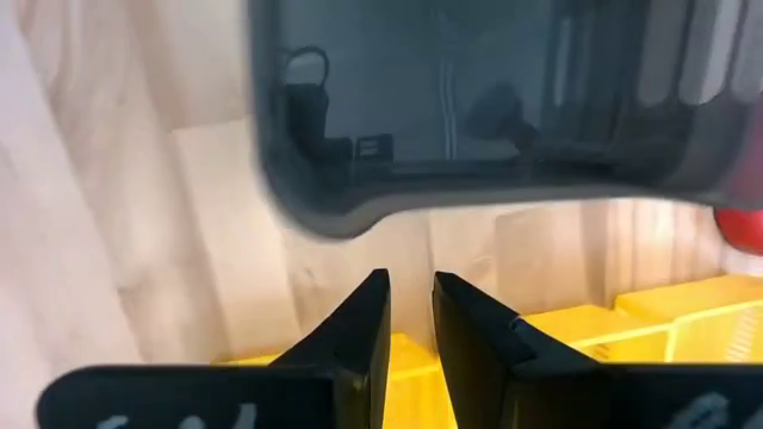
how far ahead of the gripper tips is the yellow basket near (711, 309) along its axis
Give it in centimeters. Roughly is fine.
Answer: Around 13 cm forward.
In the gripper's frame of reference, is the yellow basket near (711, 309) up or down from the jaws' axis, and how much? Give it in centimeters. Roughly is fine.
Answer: Shift 10 cm down.
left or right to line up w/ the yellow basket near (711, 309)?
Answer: The answer is right.
